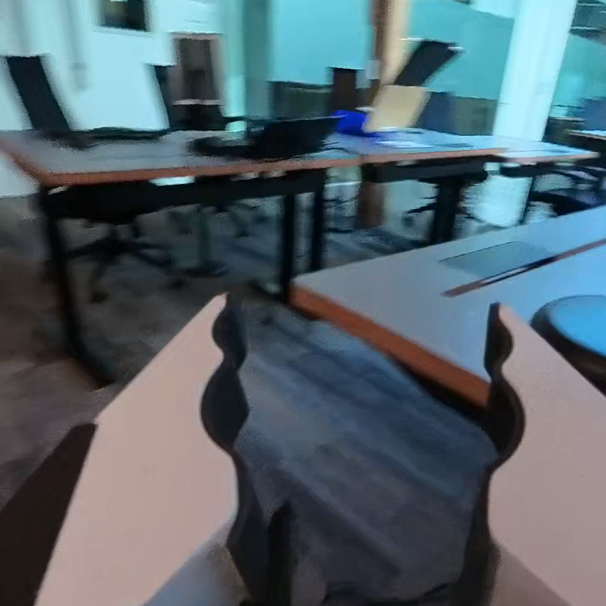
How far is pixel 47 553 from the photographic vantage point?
7.0 centimetres

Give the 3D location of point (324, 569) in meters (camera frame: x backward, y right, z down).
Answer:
(-1.217, 0.060, 0.664)

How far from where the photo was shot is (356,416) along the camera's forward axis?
182.3 cm

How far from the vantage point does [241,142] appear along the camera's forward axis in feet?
6.64

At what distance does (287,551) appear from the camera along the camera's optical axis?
1254mm

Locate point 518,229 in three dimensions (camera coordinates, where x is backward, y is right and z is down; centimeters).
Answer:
(-110.4, 48.1, -15.5)

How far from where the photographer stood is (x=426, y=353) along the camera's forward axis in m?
0.58

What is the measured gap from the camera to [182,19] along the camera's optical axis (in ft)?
15.57

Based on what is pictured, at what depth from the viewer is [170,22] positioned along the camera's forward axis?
4.70 meters

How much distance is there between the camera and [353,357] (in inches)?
87.37

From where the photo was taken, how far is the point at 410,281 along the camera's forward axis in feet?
2.53
